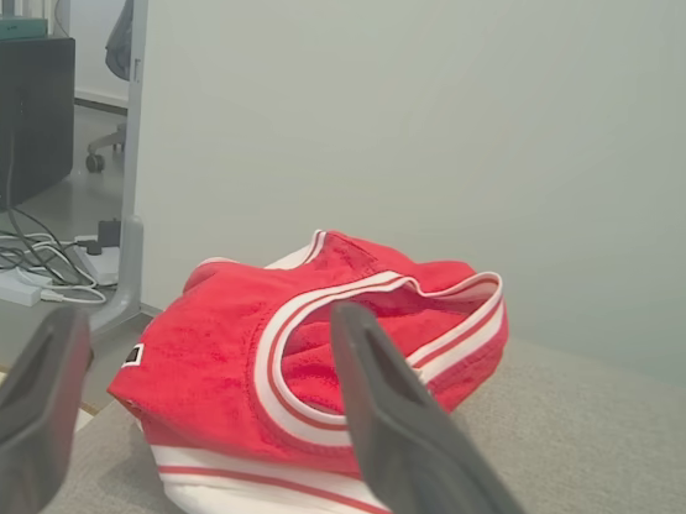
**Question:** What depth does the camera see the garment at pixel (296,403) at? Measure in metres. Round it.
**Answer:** 0.26 m

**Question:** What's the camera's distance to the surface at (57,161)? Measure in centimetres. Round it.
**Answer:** 176 cm

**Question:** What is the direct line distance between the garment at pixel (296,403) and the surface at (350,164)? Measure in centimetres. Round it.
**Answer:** 62 cm

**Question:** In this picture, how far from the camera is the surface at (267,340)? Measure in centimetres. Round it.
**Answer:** 29 cm

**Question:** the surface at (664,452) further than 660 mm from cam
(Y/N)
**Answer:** N

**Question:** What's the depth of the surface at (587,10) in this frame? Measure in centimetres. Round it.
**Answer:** 72 cm

